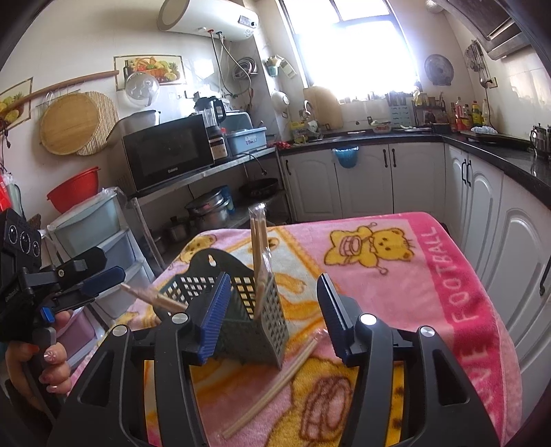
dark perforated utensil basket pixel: column 262, row 309
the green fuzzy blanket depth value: no green fuzzy blanket visible
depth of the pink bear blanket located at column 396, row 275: 34.4 centimeters
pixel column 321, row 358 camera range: 24.3 centimeters
